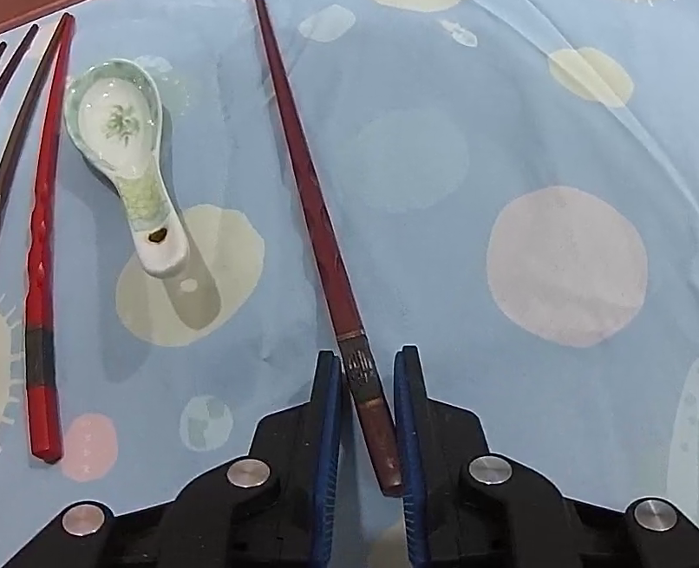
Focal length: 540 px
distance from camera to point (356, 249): 5.8 inches
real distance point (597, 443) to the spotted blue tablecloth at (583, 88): 4.8 inches
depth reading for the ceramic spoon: 6.5 inches
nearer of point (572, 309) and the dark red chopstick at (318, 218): point (572, 309)
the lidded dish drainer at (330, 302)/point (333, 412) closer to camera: not in the image
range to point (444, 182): 6.1 inches
